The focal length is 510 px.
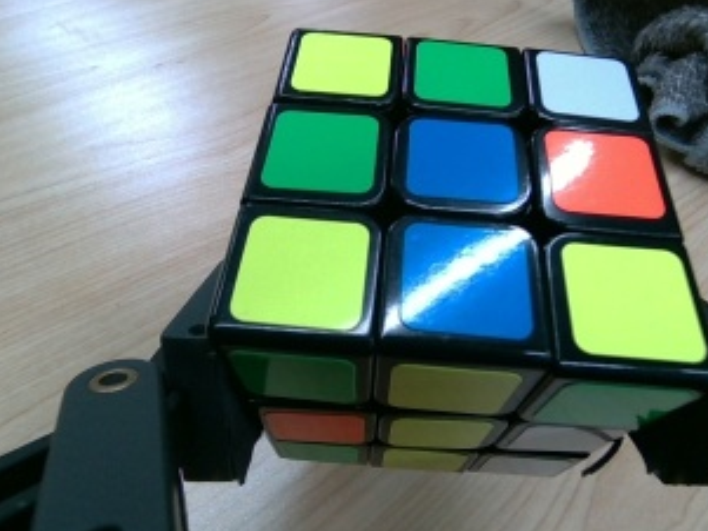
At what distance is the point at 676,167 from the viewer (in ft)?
0.76

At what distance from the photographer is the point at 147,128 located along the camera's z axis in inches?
8.92

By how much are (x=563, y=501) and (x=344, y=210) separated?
0.384ft

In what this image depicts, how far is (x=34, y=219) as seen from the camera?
0.19m

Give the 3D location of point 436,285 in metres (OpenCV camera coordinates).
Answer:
(0.011, 0.003, 0.065)

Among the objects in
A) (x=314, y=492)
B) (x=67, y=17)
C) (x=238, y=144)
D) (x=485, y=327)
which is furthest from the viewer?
(x=67, y=17)

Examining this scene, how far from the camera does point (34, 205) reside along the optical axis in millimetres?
194

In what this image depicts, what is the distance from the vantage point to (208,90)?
0.25m

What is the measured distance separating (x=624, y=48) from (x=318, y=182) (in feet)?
0.95

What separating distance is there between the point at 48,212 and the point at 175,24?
143mm

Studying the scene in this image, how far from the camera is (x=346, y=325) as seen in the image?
62 millimetres

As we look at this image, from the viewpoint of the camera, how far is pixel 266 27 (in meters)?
0.28

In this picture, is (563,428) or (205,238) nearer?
(563,428)

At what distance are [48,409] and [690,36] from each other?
0.31m

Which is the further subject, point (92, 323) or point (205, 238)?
point (205, 238)

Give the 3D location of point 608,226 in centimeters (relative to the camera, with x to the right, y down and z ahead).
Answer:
(3.5, -0.5, 6.9)

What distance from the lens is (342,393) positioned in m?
0.07

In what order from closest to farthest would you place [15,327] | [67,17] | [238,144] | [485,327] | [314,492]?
[485,327] < [314,492] < [15,327] < [238,144] < [67,17]

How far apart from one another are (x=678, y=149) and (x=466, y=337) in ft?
0.76

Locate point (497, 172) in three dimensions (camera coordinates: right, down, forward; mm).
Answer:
(21, -14, 75)

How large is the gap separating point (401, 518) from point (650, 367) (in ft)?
0.32

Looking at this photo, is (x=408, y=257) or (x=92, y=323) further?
(x=92, y=323)

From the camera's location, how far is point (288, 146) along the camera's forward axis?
78mm
